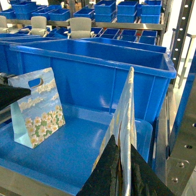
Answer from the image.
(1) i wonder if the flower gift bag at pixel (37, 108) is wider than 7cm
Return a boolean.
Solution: True
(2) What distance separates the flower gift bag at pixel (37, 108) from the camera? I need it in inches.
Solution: 14.1in
